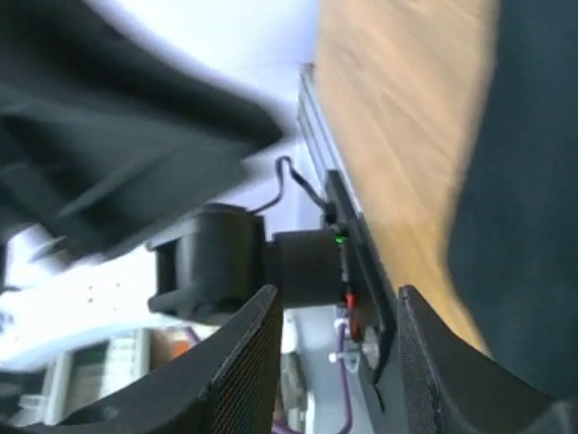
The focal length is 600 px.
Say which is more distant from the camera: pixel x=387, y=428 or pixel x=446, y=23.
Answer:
Pixel x=387, y=428
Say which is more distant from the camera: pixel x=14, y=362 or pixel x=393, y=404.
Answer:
Pixel x=14, y=362
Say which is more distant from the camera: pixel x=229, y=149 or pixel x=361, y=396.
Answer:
Pixel x=361, y=396
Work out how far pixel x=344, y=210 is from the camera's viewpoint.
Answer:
0.499 meters
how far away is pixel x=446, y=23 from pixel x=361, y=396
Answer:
0.326 meters
